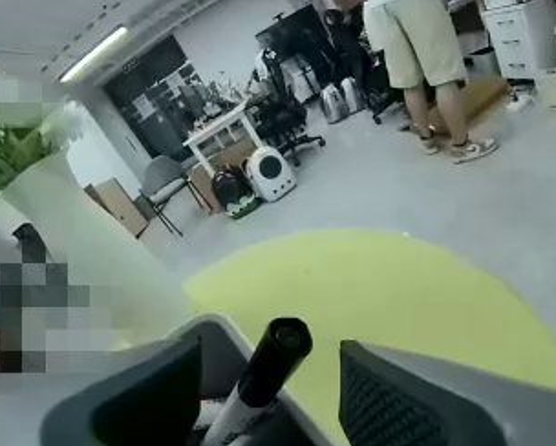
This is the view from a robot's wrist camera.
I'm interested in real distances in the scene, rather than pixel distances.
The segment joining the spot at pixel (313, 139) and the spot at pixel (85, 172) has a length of 3.19 meters.
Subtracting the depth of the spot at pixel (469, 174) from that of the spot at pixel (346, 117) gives 1.74 meters.
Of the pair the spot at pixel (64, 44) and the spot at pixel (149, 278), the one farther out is the spot at pixel (64, 44).
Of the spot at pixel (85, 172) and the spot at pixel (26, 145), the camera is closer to the spot at pixel (26, 145).
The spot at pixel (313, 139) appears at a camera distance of 2.64 meters.
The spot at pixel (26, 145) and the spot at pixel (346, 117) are 3.12 meters apart.
